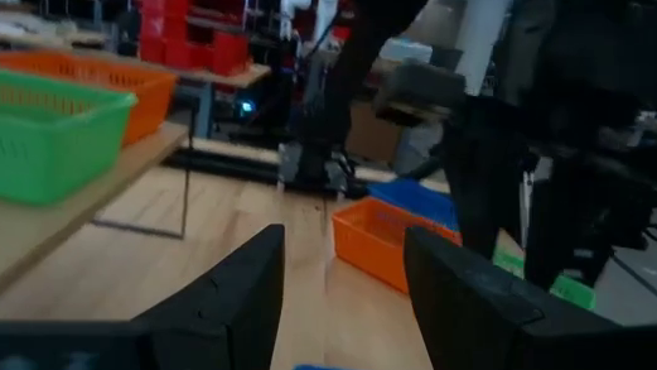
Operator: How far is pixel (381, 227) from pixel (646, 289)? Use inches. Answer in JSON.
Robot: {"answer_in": 117.1}
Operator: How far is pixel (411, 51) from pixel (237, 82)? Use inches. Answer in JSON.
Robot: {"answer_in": 40.3}
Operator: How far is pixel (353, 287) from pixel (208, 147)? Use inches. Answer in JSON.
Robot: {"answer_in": 19.2}
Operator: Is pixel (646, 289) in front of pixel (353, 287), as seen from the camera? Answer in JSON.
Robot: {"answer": false}
